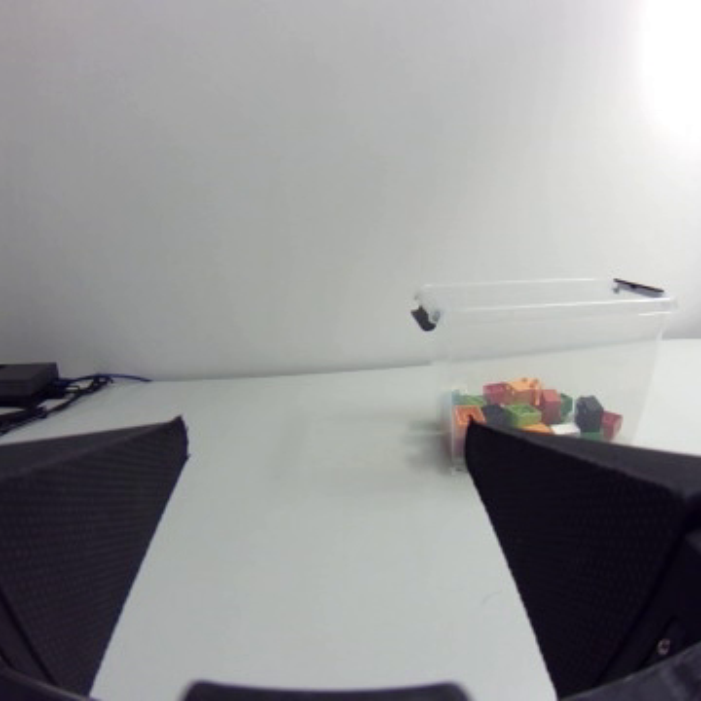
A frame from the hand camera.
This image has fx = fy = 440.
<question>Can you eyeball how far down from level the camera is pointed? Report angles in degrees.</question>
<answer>Approximately 15°</answer>
